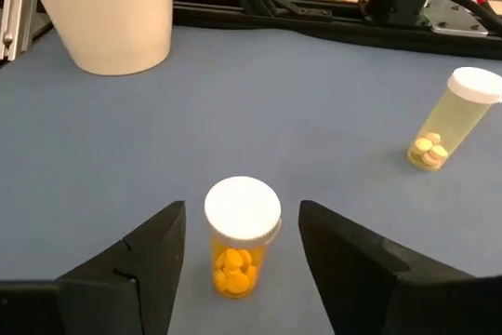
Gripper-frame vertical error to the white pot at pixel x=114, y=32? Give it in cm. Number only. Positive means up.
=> 7.2
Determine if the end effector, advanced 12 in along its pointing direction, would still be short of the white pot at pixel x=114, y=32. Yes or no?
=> no
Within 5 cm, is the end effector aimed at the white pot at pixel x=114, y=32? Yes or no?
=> no
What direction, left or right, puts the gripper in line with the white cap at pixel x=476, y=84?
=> right
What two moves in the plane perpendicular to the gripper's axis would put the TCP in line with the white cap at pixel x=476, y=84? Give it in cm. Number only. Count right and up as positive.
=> 12.7, 4.1
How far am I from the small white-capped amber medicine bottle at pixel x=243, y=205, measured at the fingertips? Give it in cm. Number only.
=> 0.7
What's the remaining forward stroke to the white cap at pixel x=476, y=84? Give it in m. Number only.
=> 0.074
